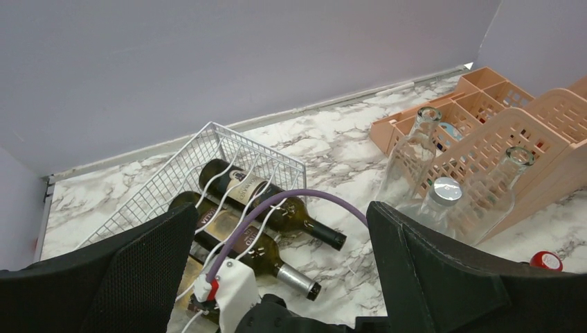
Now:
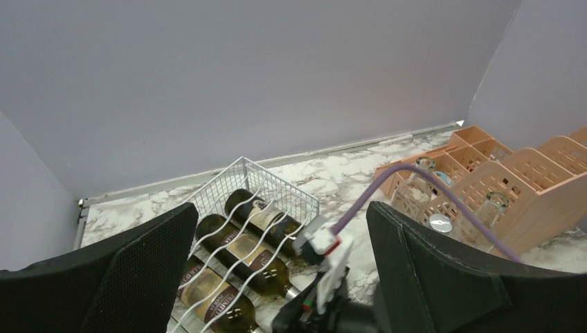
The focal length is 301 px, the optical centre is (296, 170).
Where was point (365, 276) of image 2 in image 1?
[361, 246]
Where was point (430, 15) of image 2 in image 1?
out of view
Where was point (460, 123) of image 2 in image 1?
[469, 66]
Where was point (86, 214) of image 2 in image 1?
[51, 191]
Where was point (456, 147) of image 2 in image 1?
[464, 93]
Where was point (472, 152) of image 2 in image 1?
[483, 99]
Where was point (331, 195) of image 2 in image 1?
[323, 156]
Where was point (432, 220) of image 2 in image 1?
[437, 185]
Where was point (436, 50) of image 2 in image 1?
out of view
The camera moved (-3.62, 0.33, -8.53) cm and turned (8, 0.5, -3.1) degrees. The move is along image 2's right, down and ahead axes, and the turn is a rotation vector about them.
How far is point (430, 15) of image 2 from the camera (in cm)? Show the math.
Same point in image 1: out of view, so can't triangulate
Depth by eye: about 71.3 cm
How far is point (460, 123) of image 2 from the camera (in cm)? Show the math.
Same point in image 1: (469, 66)
Lens distortion: small
Without the rotation = (469, 66) rotated by (-8, -0.5, 3.1) degrees = (464, 120)
Disparity in x = 464 - 460 = 4 px, too small to triangulate
Depth by eye: about 100.3 cm
